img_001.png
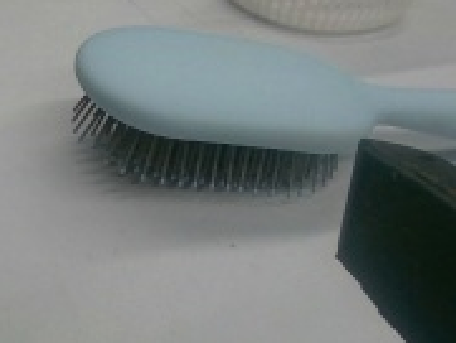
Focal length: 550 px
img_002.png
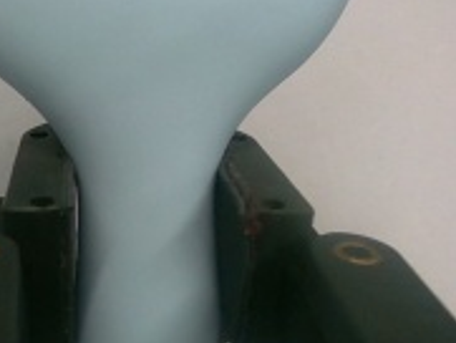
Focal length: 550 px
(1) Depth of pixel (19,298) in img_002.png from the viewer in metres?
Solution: about 0.064 m
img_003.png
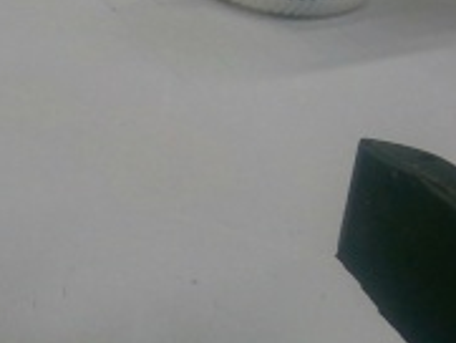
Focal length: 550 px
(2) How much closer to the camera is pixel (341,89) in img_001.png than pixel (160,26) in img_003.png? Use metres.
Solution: 0.066 m
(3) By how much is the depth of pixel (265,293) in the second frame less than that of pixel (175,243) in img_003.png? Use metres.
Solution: 0.105 m
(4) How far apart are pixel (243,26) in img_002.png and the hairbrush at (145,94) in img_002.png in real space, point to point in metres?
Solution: about 0.017 m
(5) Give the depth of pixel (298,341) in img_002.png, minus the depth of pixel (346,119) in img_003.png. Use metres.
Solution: -0.193 m
